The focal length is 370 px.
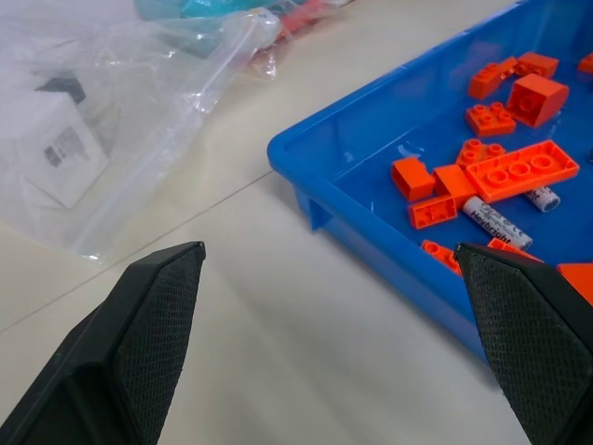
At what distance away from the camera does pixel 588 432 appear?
5.6 centimetres

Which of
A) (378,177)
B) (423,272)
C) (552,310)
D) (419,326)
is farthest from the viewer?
(378,177)

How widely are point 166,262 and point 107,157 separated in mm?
260

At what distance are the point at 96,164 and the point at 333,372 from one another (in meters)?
0.242

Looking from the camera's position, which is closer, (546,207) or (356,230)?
(356,230)

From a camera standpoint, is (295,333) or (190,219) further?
(190,219)

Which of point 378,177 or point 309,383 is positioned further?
point 378,177

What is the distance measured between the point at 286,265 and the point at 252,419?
0.095 metres

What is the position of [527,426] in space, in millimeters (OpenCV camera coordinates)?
(45, 40, 70)

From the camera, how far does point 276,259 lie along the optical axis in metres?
0.250

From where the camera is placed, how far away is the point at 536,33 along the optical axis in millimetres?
363

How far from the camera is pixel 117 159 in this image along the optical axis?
0.978 feet

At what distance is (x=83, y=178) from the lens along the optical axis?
0.289 m

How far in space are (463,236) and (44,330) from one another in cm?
28.1

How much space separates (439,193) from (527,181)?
55 mm

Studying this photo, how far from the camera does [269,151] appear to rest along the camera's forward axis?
23.4 cm

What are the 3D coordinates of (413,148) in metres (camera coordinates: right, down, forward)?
(0.095, -0.060, 0.301)

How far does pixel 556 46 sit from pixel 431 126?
0.569ft

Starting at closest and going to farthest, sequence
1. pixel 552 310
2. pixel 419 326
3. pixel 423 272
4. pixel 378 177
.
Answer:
pixel 552 310
pixel 423 272
pixel 419 326
pixel 378 177

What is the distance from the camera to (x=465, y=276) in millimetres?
98

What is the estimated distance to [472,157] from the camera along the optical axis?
0.268 metres

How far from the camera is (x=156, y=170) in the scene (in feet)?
1.003

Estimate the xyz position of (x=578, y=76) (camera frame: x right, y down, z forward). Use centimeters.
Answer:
(26.3, -13.7, 34.0)
